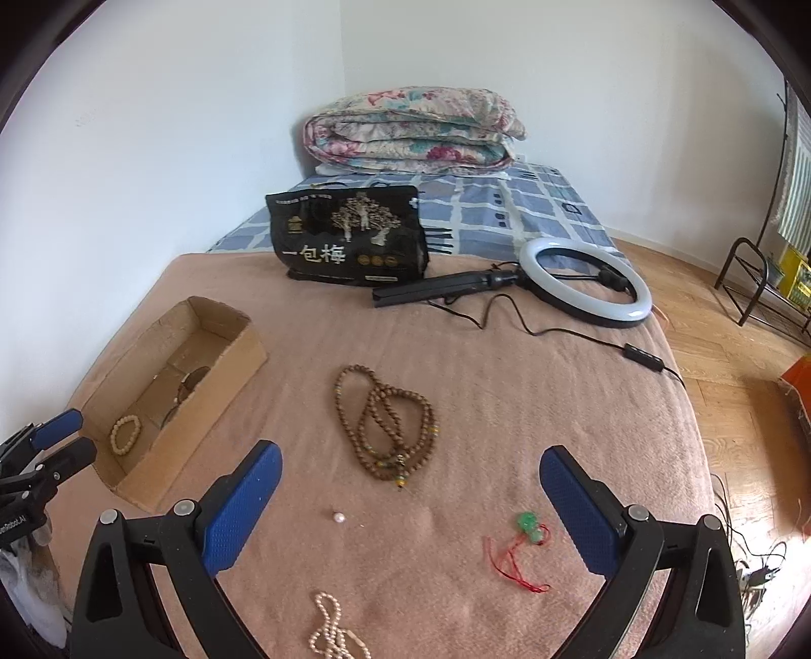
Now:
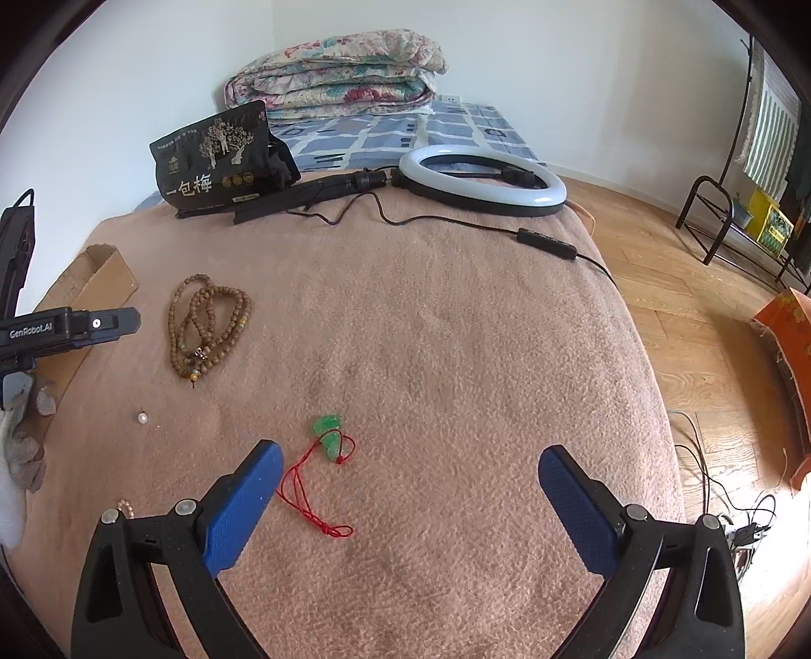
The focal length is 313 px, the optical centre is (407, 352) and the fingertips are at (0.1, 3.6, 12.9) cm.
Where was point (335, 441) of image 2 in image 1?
[536, 530]
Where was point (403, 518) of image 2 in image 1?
[577, 574]
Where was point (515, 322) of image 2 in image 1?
[632, 435]
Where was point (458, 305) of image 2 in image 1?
[597, 422]
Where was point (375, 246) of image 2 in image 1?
[527, 359]
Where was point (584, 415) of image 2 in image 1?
[670, 499]
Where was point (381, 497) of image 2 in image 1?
[565, 563]
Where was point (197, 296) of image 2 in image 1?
[372, 395]
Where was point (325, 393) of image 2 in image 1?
[522, 496]
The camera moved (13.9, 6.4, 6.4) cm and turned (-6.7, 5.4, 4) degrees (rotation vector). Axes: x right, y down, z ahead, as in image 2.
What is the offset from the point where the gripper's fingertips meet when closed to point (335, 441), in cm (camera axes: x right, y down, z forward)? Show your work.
Same point in image 1: (536, 530)
Lens distortion: too large to triangulate
Estimated depth ≈ 17.9 cm
Right of the camera ≈ -4.4 cm
Down from the camera ≈ 5.4 cm
From the fingertips = (right, down, depth) − fingertips = (-4.4, 5.4, 17.9) − (0.1, 3.6, 12.9) = (-4.5, 1.8, 5.0) cm
Between the fingers? no
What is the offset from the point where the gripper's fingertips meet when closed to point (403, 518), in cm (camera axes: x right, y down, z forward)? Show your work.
Same point in image 1: (577, 574)
Lens distortion: too large to triangulate
Estimated depth ≈ 15.3 cm
Right of the camera ≈ -0.2 cm
Down from the camera ≈ 9.1 cm
From the fingertips = (right, down, depth) − fingertips = (-0.2, 9.1, 15.3) − (0.1, 3.6, 12.9) = (-0.3, 5.5, 2.4) cm
Between the fingers? no
